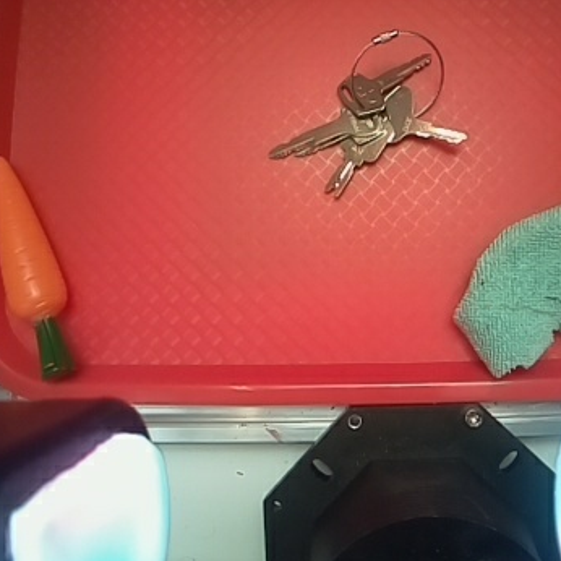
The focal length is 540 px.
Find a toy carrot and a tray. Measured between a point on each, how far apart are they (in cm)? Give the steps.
Toy carrot: pixel (26, 263), depth ≈ 28.4 cm
Tray: pixel (333, 378), depth ≈ 28.0 cm
Offset in the image plane ≈ 17.7 cm
Depth offset = 28.4 - 28.0 = 0.4 cm
Total distance = √(offset in the image plane² + depth offset²) = √(17.7² + 0.4²) = 17.7 cm
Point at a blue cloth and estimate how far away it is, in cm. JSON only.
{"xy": [537, 289], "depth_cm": 27.8}
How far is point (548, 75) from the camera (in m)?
0.297
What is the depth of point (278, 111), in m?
0.302
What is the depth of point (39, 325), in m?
0.284
